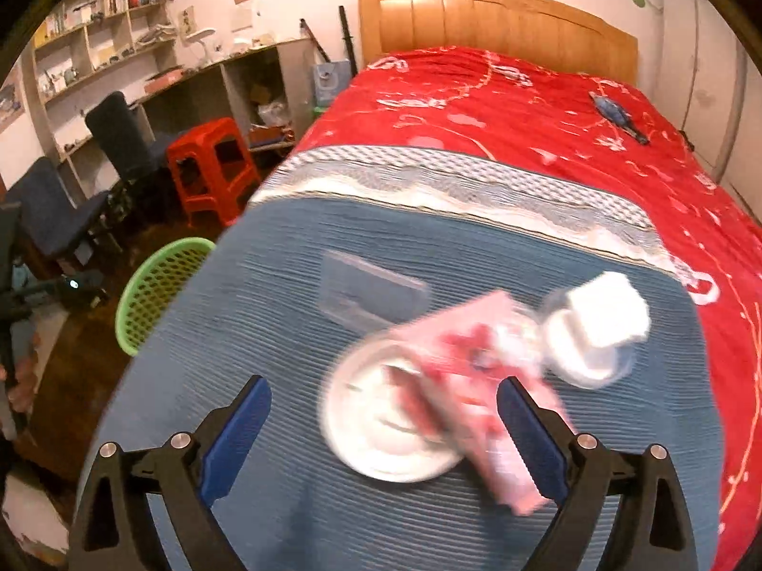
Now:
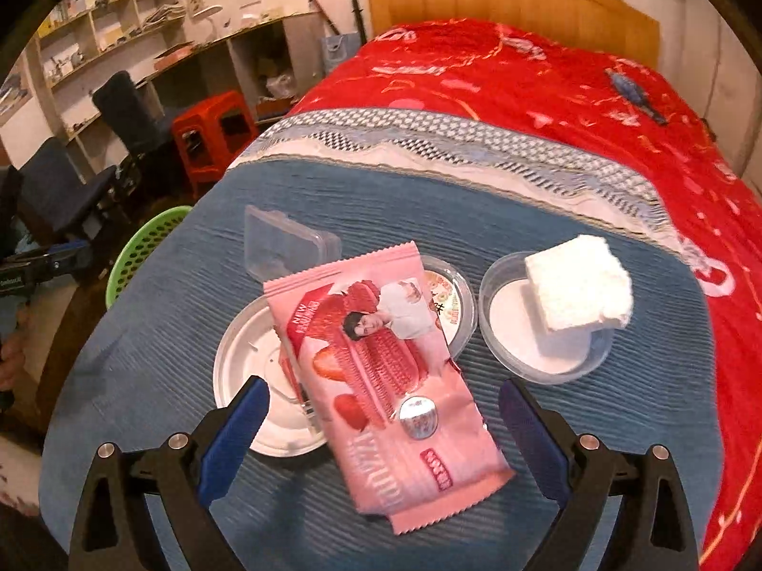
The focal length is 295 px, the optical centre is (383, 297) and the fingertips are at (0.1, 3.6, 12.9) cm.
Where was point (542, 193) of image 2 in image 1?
[561, 231]
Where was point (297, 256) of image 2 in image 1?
[386, 299]
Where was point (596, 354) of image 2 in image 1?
[622, 362]
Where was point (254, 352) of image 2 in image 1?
[359, 392]
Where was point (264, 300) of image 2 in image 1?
[379, 342]
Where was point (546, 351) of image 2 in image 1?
[589, 362]
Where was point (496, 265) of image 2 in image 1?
[545, 300]
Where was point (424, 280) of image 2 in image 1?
[514, 320]
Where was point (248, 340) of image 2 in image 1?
[354, 381]
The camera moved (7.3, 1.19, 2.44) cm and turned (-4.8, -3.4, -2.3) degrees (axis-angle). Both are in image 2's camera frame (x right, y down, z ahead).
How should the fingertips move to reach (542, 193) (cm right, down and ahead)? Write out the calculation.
Same point in image 1: (561, 231)
Lens distortion: too large to triangulate
Estimated depth ≈ 25.7 cm
Right of the camera ≈ 16.3 cm
Down from the camera ≈ -10.6 cm
Offset = (right, down, depth) - fingertips = (16.3, -10.6, 25.7) - (0.1, 3.6, 12.9) = (16.2, -14.2, 12.8) cm
Between the fingers? no
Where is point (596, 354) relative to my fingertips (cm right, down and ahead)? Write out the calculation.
Same point in image 1: (622, 362)
Lens distortion: too large to triangulate
Estimated depth ≈ 14.3 cm
Right of the camera ≈ 13.0 cm
Down from the camera ≈ 3.5 cm
Offset = (right, down, depth) - fingertips = (13.0, 3.5, 14.3) - (0.1, 3.6, 12.9) = (12.9, -0.1, 1.4) cm
Between the fingers? no
